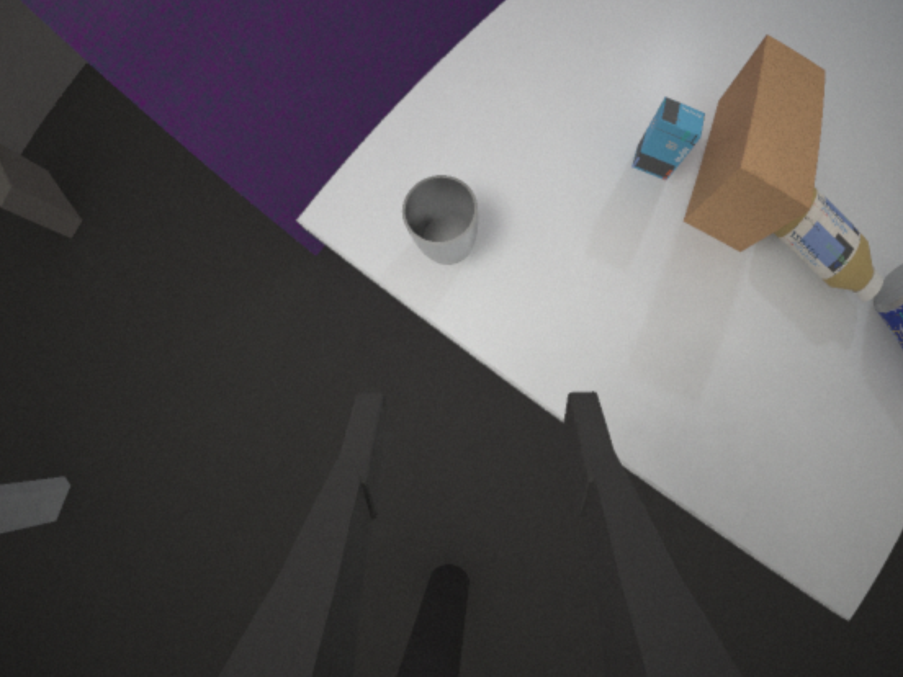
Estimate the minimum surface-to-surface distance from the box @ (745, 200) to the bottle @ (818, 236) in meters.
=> 0.010 metres
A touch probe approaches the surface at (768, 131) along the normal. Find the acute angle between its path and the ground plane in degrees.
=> 90°
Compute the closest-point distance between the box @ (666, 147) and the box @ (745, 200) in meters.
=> 0.024 metres
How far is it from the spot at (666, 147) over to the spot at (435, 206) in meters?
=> 0.177 metres
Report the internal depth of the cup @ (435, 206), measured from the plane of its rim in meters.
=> 0.059 metres
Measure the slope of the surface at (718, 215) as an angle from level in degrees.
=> 90°
